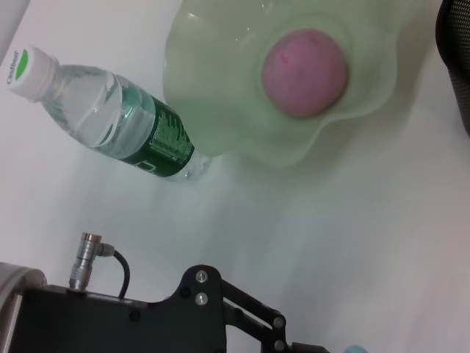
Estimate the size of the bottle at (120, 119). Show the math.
Real size ≈ 17.7 cm
Edges: (9, 69), (210, 159)
Size in pixels = √((210 - 9)² + (159 - 69)²) = 220 px
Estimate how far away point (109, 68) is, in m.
0.522
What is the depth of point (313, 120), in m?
0.354
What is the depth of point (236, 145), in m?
0.332
